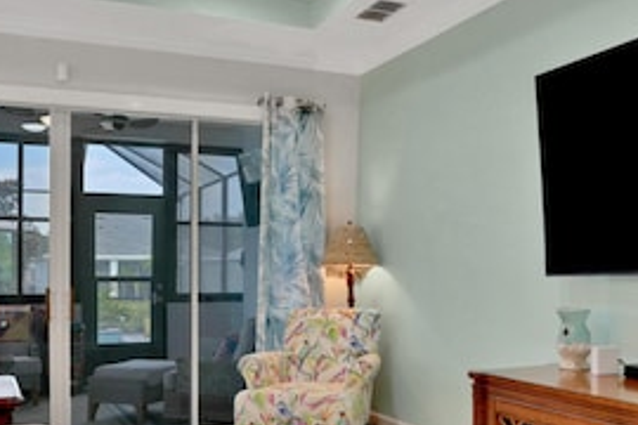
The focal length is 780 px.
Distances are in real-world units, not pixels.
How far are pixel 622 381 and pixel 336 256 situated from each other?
8.26 ft

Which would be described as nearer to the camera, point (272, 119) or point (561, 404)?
point (561, 404)

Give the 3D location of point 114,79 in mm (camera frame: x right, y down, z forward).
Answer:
(-1296, -837, 5106)

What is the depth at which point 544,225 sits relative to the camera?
11.7 ft

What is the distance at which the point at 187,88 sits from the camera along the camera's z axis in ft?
17.4

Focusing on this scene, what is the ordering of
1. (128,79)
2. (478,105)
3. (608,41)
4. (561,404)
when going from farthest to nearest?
(128,79)
(478,105)
(608,41)
(561,404)

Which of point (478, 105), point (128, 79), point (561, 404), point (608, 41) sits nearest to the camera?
point (561, 404)

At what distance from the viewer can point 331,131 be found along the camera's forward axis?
18.6ft

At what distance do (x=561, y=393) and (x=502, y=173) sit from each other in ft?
5.13

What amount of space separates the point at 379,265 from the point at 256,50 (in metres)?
1.66

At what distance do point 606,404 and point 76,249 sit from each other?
3549 mm

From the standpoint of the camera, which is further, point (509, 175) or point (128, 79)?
point (128, 79)

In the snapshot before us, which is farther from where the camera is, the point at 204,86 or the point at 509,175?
the point at 204,86

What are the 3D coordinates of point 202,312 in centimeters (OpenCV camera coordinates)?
(-80, 70, 536)

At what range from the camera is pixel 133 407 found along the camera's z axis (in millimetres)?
5135

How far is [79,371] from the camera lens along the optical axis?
503 cm

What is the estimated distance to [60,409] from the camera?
4.93 metres

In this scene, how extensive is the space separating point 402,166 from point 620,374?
233 centimetres

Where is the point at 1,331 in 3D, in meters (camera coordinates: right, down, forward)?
(-1.98, 0.75, 4.89)

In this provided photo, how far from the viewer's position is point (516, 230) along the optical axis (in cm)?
398

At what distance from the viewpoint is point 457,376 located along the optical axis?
4404mm

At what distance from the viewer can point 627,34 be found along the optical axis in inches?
132

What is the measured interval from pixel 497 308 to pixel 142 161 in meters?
2.56
